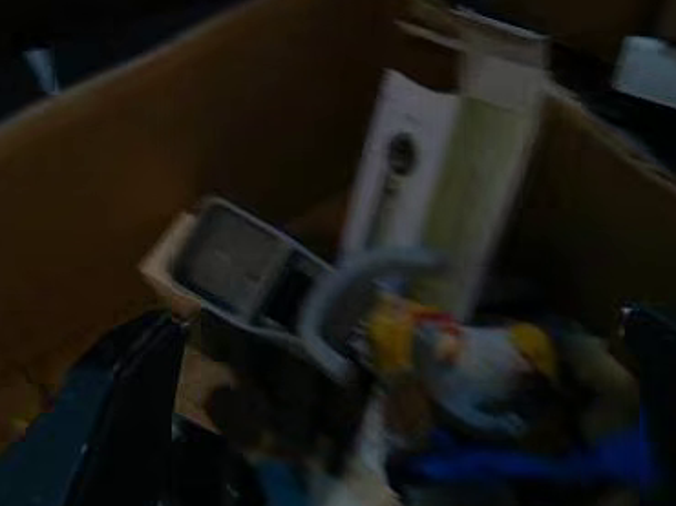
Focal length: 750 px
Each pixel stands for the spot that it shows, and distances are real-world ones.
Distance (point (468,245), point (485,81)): 89 millimeters.
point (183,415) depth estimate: 408 millimeters.
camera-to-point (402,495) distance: 335 millimeters.
